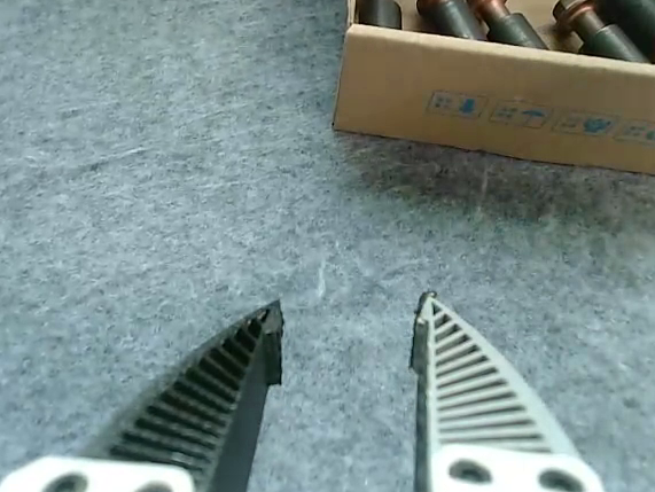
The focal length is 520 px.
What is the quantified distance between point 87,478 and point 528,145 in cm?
18.0

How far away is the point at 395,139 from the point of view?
204mm

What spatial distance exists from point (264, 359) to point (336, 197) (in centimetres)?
8.9

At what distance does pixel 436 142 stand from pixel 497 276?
0.188ft

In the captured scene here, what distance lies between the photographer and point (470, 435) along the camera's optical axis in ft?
0.30

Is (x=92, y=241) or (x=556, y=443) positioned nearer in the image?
(x=556, y=443)

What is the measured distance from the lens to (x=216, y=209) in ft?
0.61

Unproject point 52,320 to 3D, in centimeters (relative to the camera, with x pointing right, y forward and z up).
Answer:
(-8.9, 16.7, -2.4)

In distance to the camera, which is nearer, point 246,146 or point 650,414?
point 650,414

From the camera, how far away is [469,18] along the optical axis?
0.21 m

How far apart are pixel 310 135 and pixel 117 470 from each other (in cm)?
15.0

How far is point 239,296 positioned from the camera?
17.4 centimetres

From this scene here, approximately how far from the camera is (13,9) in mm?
219

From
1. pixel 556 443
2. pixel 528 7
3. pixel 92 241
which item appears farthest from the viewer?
pixel 528 7

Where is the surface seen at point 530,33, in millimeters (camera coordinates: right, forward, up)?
(80, 207, 84)

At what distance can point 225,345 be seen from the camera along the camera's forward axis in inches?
4.39

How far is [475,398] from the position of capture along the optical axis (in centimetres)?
9.7

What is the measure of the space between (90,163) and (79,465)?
14.2 cm

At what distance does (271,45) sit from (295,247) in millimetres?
95

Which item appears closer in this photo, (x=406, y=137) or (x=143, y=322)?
(x=143, y=322)

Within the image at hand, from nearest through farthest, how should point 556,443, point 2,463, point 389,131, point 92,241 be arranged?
1. point 556,443
2. point 2,463
3. point 92,241
4. point 389,131

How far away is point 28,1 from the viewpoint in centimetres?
22.2

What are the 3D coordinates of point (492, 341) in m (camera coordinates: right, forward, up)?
(0.054, 0.174, -0.031)
